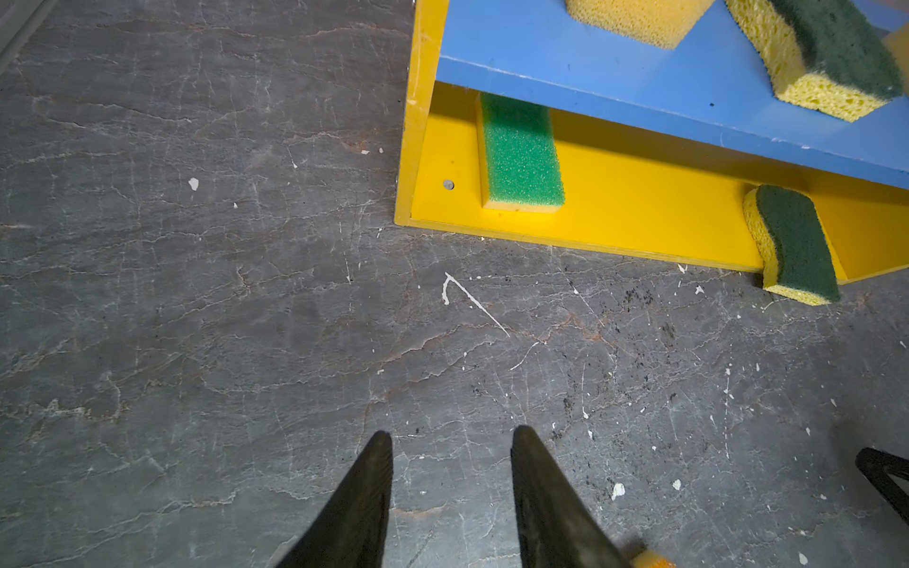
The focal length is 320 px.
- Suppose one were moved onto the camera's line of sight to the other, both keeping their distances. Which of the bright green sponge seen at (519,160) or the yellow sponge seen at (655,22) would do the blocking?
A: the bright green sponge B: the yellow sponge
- B
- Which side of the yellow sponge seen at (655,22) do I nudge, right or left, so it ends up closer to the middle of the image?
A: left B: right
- B
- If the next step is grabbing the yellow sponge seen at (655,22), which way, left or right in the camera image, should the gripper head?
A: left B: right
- B
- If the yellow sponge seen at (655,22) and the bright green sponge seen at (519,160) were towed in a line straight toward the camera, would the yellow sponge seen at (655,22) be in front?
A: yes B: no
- A
